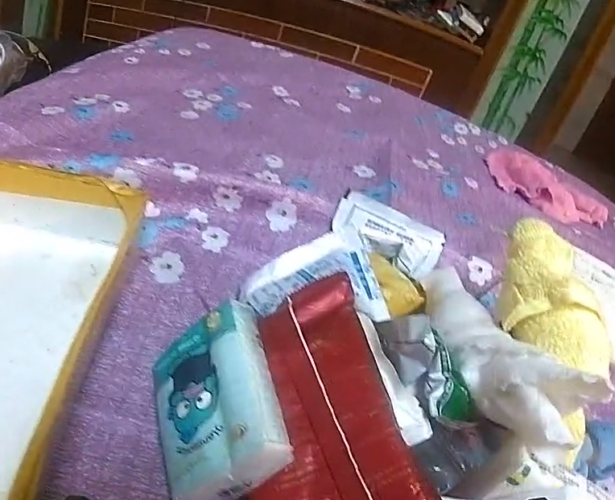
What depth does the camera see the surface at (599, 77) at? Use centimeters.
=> ~372.1cm
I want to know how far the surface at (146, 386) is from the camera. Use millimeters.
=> ~188mm
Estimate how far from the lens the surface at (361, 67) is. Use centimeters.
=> ~126.6cm
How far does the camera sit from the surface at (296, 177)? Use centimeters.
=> ~36.6cm
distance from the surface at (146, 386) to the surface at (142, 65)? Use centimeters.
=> ~42.7cm
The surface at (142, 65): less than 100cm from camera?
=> yes
